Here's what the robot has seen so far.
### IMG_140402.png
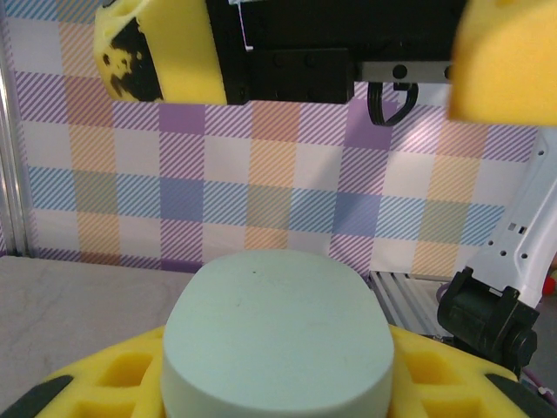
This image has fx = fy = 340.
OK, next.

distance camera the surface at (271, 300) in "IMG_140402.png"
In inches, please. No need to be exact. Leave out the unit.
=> 3
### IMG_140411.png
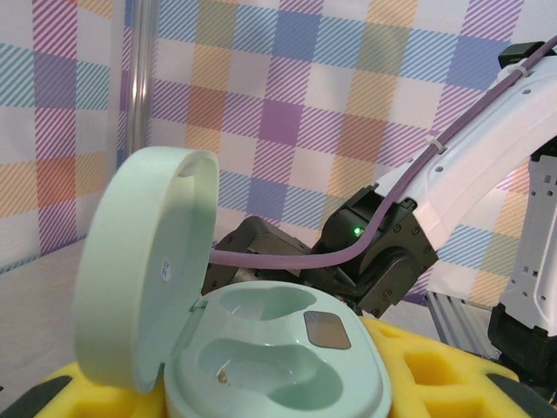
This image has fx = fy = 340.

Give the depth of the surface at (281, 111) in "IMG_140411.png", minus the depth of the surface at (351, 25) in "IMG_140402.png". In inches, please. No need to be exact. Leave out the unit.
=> 24
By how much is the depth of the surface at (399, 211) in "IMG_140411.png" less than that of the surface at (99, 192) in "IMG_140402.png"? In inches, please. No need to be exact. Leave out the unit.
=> 17
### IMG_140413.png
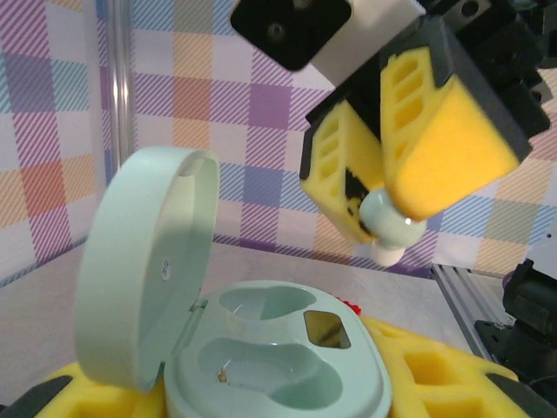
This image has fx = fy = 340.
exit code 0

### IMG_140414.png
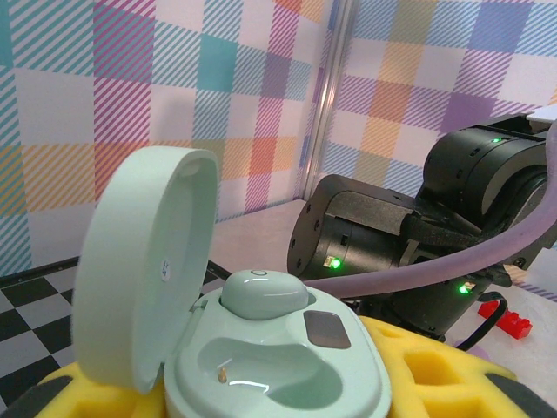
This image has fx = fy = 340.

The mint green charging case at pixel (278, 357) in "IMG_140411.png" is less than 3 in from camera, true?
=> yep
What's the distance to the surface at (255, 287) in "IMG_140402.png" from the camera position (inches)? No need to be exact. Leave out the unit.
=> 3
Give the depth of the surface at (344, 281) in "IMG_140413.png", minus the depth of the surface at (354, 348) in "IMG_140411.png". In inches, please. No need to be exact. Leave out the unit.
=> 23
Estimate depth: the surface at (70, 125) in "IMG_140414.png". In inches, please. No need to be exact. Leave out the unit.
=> 17
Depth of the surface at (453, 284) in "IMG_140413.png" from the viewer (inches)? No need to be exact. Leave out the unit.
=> 26
